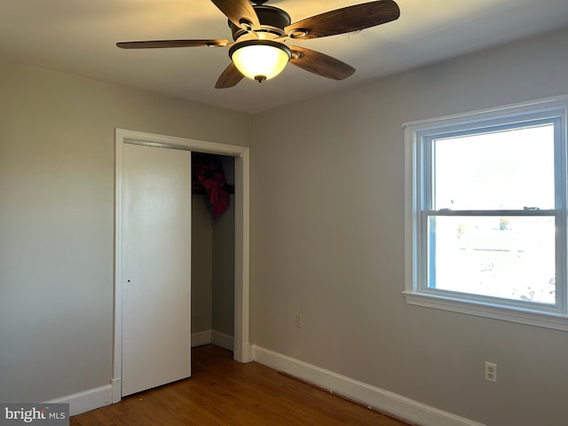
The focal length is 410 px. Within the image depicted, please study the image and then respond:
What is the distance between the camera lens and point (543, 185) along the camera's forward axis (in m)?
2.46

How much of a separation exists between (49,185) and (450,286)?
2.94 meters

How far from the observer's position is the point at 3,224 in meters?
2.79

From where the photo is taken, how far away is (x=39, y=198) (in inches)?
115

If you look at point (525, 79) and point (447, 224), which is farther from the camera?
point (447, 224)

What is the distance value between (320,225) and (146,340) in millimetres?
1778

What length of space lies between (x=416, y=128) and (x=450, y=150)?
11.1 inches

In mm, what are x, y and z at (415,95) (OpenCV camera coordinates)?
(952, -849, 2975)

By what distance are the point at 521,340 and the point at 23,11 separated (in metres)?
3.32

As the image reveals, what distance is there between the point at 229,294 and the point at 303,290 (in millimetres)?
1210

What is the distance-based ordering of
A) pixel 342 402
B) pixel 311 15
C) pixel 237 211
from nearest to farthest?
pixel 311 15, pixel 342 402, pixel 237 211

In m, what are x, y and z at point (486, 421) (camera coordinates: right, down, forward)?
(1.27, 1.30, 2.58)

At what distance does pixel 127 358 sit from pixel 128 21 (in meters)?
2.53

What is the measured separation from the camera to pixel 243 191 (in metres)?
4.18

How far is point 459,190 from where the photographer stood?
2846 millimetres

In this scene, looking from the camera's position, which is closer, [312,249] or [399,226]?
[399,226]

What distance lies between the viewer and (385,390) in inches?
122

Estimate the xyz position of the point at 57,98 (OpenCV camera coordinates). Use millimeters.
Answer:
(-1665, -844, 3025)

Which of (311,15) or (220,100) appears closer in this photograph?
(311,15)

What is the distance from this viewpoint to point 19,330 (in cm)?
284

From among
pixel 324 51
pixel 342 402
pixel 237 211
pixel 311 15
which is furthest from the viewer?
pixel 237 211

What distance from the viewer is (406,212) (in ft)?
9.85

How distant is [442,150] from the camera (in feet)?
9.64
